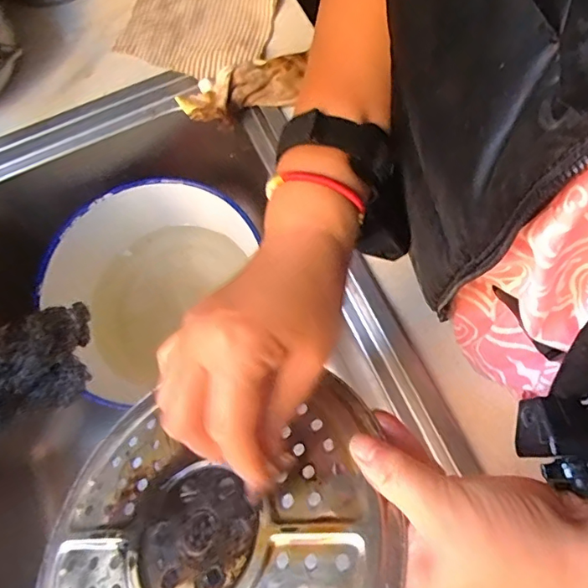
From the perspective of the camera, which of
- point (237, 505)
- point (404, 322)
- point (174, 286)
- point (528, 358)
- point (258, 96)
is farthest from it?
point (174, 286)

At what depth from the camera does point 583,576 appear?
21.6cm

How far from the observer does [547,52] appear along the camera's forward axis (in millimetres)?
157

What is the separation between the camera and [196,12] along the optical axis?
0.561 meters

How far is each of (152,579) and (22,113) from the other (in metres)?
0.465

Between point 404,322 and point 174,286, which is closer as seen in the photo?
point 404,322

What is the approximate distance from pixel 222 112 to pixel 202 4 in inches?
6.56

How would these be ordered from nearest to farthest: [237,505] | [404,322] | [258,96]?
[237,505] → [404,322] → [258,96]

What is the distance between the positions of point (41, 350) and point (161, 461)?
250 mm

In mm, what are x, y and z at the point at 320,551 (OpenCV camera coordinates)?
(14, 119, 259)

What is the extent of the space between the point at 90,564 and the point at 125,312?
15.32 inches

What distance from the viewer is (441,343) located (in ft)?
1.429

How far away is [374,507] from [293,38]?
48.0 cm

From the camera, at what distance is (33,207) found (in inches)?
22.21

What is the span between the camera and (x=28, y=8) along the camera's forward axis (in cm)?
57.4

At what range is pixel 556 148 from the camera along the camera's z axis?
15.7 centimetres

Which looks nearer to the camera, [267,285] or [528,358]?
[267,285]

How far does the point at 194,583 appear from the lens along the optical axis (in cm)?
27.5

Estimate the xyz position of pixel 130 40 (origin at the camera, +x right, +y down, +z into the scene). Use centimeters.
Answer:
(-18.0, -28.2, 55.8)

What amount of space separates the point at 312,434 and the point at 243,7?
483 mm

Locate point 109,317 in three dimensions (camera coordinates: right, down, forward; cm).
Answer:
(-22.1, 2.4, 65.4)

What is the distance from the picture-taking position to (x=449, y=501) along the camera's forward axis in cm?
23.9
